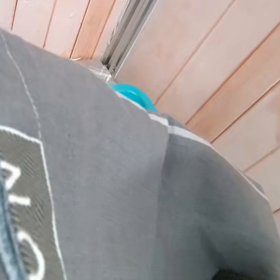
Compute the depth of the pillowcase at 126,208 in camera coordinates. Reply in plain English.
Close to 17.6 cm.
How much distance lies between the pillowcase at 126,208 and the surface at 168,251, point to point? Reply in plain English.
It's about 4.4 cm.
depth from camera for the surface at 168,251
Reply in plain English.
Approximately 19.7 cm.
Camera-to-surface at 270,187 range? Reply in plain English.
Maybe 51.6 cm.
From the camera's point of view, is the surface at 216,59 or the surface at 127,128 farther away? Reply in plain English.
The surface at 216,59 is deeper.
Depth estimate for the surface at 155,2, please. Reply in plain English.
It's roughly 58.5 cm from the lens.
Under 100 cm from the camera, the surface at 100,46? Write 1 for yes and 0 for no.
1
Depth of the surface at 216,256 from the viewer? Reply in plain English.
It's 21.9 cm away.
